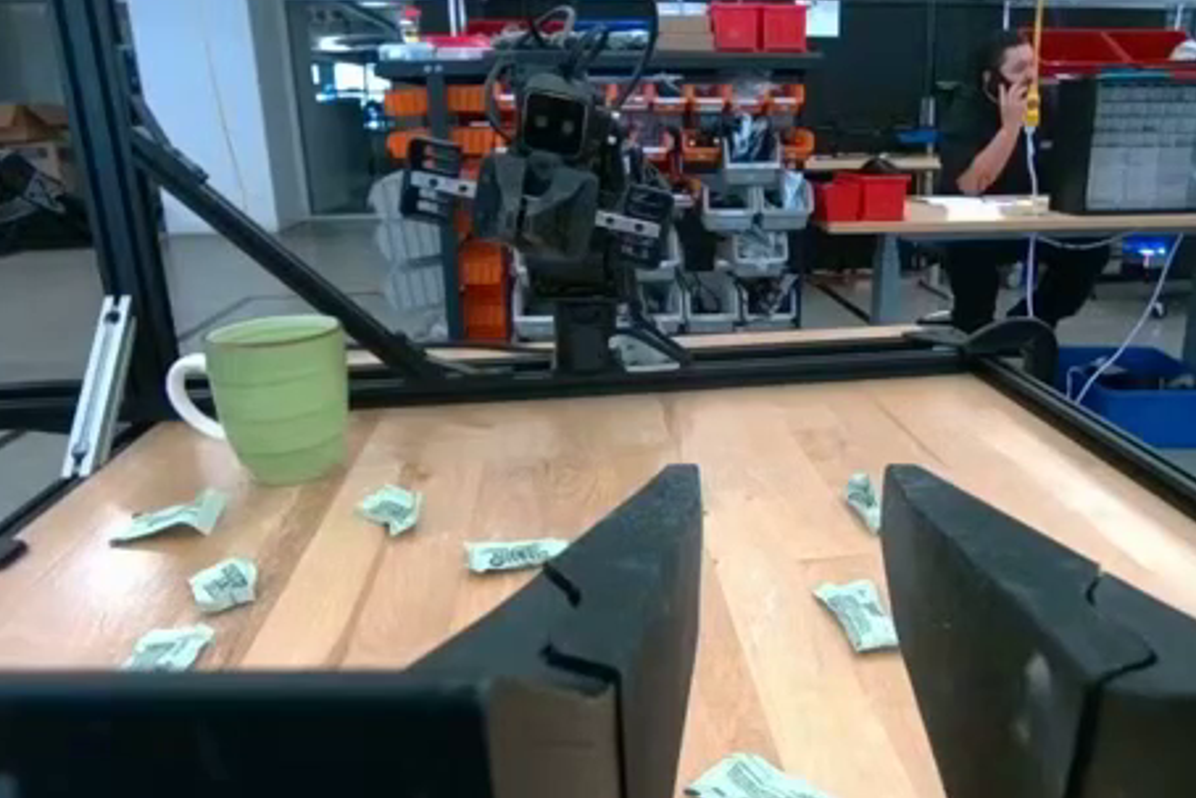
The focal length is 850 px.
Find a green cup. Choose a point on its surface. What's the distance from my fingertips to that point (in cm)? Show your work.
Where the fingertips would meet: at (787, 495), depth ~ 10.9 cm
Green cup: at (275, 364), depth ~ 54.8 cm
Ahead = object depth - fingertip depth = 54.8 - 10.9 = 43.9 cm
Right of the fingertips ~ -28.8 cm
Down from the fingertips ~ -0.9 cm
Distance = sqrt(ahead**2 + right**2 + down**2) = sqrt(43.9**2 + (-28.8)**2 + (-0.9)**2) = 52.5 cm
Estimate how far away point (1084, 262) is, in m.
2.876
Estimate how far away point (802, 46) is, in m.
2.254
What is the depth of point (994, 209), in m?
2.469
